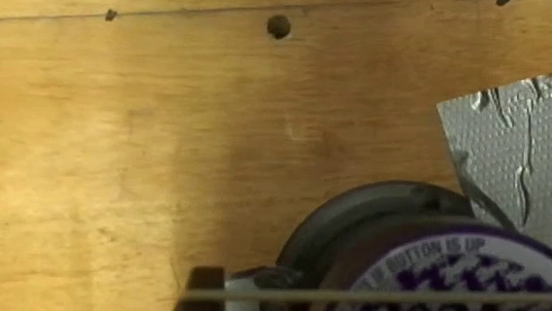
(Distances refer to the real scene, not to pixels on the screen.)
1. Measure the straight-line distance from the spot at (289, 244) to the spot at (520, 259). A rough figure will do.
The distance is about 0.14 m.
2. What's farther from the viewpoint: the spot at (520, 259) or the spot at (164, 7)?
Looks like the spot at (164, 7).
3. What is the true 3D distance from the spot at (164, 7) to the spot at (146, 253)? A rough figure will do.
Around 0.10 m.
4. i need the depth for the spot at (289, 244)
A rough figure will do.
It's roughly 0.28 m from the lens.
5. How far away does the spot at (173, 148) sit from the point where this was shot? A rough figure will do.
Somewhere near 0.29 m.
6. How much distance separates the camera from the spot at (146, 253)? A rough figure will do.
The camera is 0.29 m from the spot at (146, 253).
